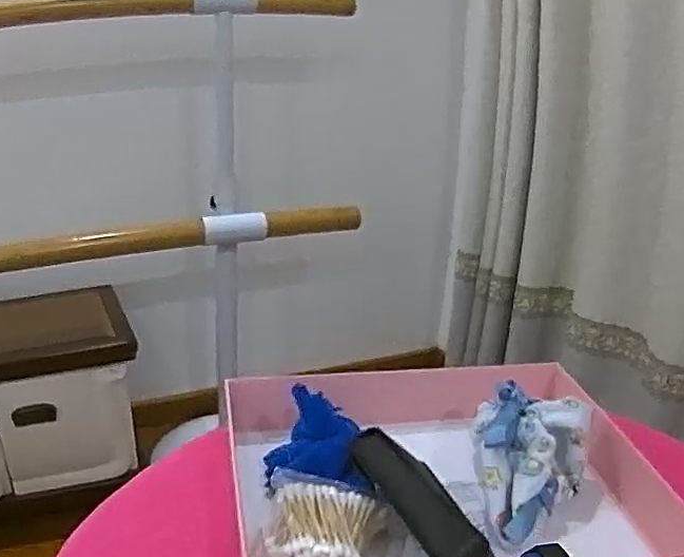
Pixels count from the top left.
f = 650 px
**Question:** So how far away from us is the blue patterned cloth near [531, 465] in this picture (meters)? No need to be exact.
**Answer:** 0.4

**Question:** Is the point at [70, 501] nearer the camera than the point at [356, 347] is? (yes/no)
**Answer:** Yes

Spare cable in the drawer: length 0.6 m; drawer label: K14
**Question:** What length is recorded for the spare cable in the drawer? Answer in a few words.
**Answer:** 0.6 m

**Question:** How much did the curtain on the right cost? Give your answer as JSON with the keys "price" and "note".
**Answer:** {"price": null, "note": "The photo can't show what the curtain cost."}

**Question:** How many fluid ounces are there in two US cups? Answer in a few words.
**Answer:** 16 fluid ounces

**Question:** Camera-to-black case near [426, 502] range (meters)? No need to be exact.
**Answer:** 0.4

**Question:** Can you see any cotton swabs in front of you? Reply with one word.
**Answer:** Yes

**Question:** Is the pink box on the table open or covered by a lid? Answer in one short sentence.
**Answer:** The pink box is open, with no lid over it.

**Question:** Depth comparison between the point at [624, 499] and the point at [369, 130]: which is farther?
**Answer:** point at [369, 130]

